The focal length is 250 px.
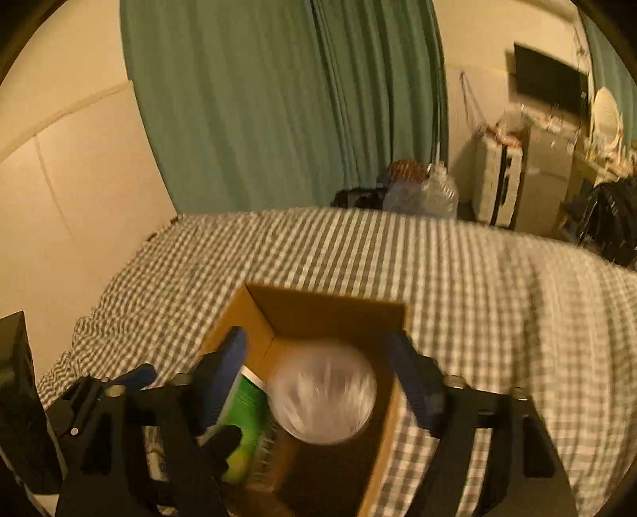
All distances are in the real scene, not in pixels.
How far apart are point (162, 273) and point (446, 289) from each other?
0.562 meters

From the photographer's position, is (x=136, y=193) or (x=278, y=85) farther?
(x=278, y=85)

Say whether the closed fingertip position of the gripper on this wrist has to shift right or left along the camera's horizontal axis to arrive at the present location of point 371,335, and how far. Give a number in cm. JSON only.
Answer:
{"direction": "right", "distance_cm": 5.6}

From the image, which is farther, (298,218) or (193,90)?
(193,90)

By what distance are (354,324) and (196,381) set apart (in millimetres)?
196

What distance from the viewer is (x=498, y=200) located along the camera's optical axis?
1.253 meters

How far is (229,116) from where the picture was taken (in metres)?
0.850

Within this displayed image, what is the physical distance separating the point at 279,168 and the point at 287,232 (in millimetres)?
917

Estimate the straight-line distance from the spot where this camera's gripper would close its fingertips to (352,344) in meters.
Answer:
0.167

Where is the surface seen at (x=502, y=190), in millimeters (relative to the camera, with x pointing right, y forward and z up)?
(1177, 1190, 488)

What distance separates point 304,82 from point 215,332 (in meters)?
1.706

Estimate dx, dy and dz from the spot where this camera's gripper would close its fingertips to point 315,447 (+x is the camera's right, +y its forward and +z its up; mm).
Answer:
(-4, 83, -158)

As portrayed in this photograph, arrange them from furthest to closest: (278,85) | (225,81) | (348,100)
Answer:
(348,100)
(278,85)
(225,81)

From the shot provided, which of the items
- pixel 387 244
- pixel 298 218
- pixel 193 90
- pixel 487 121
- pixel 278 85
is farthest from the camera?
pixel 487 121

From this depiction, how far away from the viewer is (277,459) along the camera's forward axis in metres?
0.204

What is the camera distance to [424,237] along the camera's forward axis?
38.7 centimetres

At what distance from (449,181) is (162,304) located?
147.8cm

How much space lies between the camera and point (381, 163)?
198.3 cm

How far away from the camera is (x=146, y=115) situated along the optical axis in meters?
0.508

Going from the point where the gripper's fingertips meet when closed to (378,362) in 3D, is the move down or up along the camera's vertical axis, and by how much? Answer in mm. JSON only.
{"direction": "down", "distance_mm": 79}

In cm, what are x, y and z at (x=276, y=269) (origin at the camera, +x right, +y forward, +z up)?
(-7.2, 41.5, -0.4)

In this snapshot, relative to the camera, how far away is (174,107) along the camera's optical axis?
2.020 feet

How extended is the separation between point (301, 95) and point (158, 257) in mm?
1367

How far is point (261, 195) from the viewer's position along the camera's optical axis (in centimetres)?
115.9

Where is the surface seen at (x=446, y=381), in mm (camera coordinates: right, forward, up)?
(44, 71, -40)

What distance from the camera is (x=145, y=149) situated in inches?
20.80

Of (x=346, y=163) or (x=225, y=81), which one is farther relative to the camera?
(x=346, y=163)
